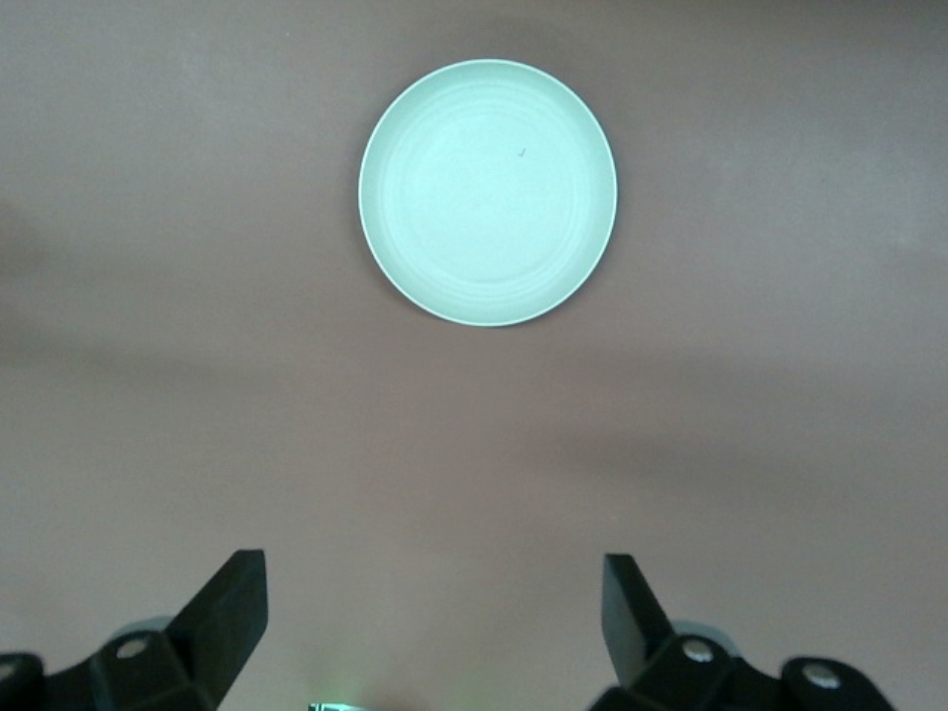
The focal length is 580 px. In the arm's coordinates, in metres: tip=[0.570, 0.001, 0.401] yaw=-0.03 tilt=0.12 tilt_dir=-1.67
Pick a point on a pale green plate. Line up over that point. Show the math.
Pale green plate: at (489, 174)
Going straight down, the gripper lands at: (465, 324)
Error right in the image ≈ 0.025 m
Error up in the image ≈ 0.137 m
Image right, in the arm's axes = (cos(yaw), sin(yaw)) = (cos(-0.03), sin(-0.03)) = (1.000, -0.030)
Image up, in the arm's axes = (-sin(yaw), cos(yaw)) = (0.030, 1.000)
Move = error right × image right + error up × image up = 0.025 × (1.000, -0.030) + 0.137 × (0.030, 1.000) = (0.029, 0.136) m
Target = tip + move = (0.570, 0.001) + (0.029, 0.136) = (0.599, 0.137) m
Distance to move = √(0.029² + 0.136²) = 0.139 m
Lined up before moving (within 0.02 m)? 0.139 ≥ 0.02, so no
